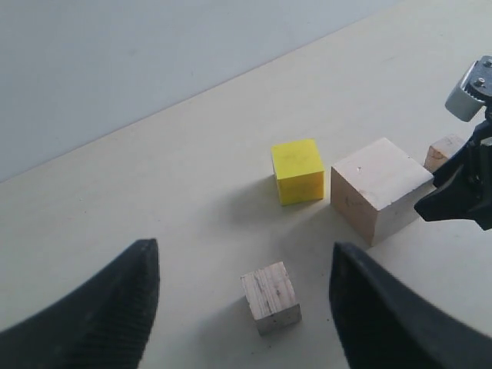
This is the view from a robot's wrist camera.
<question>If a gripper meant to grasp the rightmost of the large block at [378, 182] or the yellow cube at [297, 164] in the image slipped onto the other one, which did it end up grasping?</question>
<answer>the yellow cube</answer>
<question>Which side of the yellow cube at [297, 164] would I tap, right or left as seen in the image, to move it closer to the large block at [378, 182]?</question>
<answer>left</answer>
